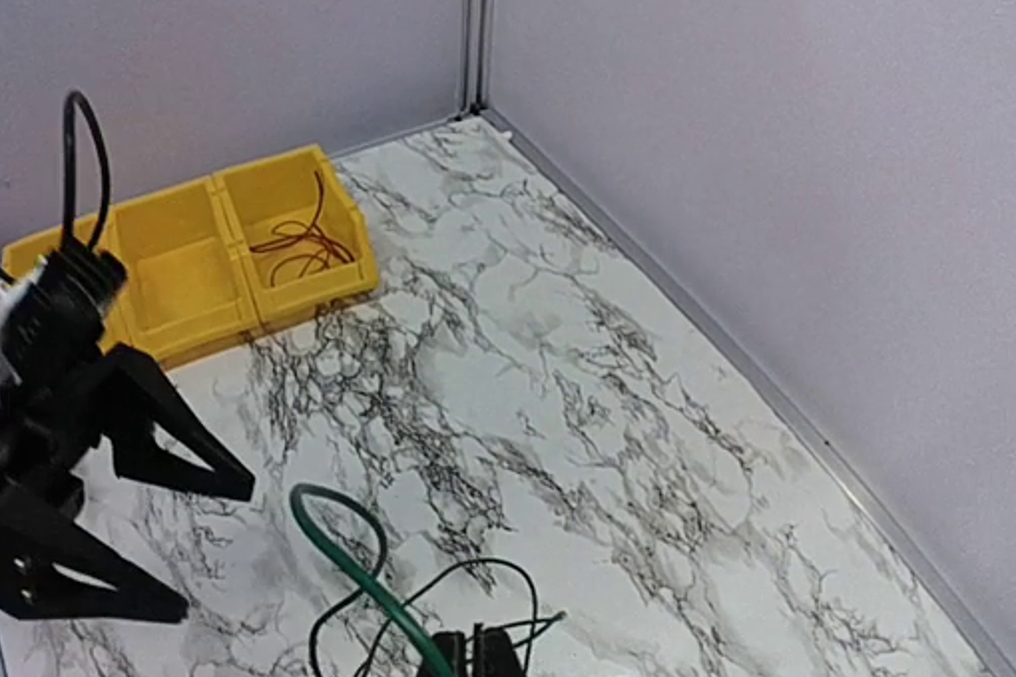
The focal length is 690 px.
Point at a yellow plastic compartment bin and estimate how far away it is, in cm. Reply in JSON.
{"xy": [269, 196], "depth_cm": 72.7}
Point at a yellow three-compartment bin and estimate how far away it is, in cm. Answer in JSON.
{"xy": [222, 216], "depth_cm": 63.8}
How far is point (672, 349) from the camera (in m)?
0.648
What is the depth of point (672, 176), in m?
0.667
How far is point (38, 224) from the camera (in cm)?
73.1
